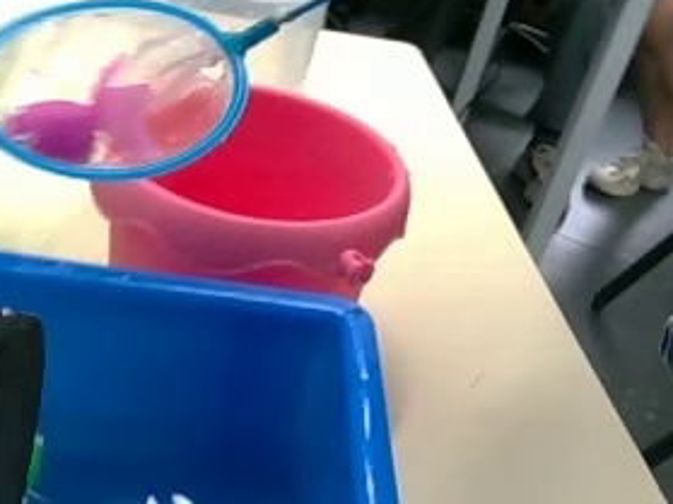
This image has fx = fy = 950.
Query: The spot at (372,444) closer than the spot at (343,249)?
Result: yes
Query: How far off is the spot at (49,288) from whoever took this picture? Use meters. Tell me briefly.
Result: Close to 0.26 meters.
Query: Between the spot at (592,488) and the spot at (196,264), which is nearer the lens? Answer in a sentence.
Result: Pretty sure it's the spot at (196,264).
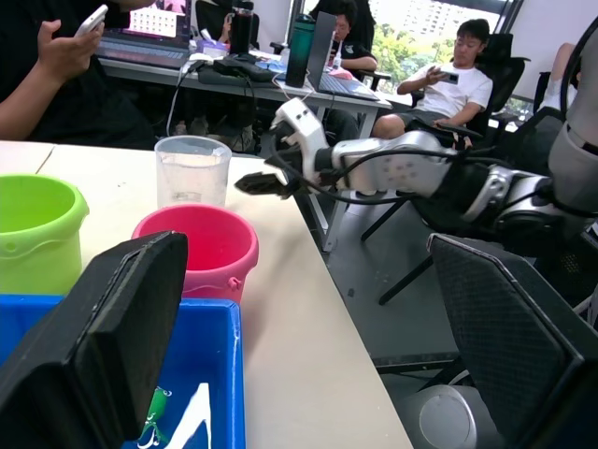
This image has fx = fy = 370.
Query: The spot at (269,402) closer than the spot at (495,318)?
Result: no
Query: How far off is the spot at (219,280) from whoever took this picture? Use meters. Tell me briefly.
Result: Close to 0.29 meters.
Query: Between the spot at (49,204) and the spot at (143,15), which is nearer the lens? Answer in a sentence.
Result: Pretty sure it's the spot at (49,204).
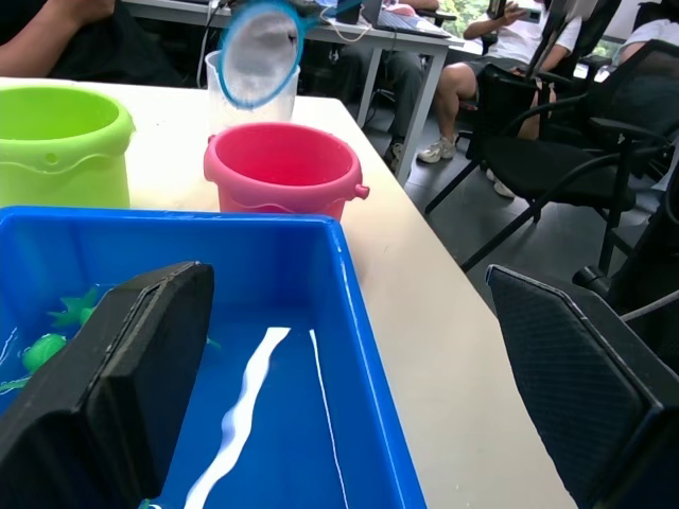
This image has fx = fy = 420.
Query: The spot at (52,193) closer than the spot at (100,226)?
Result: no
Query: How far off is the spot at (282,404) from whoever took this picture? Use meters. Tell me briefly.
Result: Close to 0.22 meters.
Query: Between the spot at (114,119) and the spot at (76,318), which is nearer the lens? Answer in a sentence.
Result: Pretty sure it's the spot at (76,318).
